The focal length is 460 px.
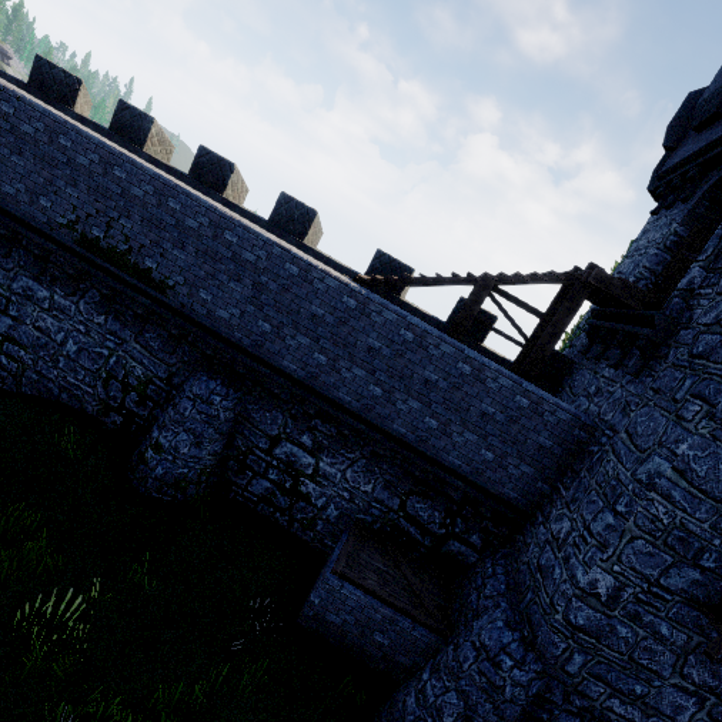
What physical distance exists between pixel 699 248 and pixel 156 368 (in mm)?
14485

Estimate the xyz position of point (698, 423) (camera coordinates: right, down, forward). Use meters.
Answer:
(5.28, 0.97, 6.71)

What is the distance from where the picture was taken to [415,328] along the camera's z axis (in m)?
10.3

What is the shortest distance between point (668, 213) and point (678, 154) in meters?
2.17

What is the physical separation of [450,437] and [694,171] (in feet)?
32.4

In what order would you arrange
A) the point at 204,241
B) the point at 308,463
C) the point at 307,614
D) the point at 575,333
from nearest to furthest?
1. the point at 307,614
2. the point at 204,241
3. the point at 308,463
4. the point at 575,333

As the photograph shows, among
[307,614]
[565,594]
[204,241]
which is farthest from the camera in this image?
[204,241]

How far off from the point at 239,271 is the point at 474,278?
18.2 ft

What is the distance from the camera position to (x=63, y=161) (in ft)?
37.9

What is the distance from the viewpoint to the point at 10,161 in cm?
1184

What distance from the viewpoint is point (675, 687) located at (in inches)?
280

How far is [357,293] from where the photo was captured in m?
10.5

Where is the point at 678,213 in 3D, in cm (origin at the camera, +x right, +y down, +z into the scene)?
(890, -412, 1238)

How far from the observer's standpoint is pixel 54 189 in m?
11.7

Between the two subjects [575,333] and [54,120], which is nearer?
[54,120]

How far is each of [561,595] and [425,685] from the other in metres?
3.08

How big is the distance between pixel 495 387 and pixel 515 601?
14.7 ft

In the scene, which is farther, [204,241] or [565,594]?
[204,241]

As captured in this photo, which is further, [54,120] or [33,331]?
[33,331]

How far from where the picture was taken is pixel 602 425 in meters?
9.56

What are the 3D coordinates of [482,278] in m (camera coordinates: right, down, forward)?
(2.94, -1.94, 10.83)

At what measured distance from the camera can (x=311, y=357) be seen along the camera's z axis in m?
10.9

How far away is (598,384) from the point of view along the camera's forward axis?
11.0 m
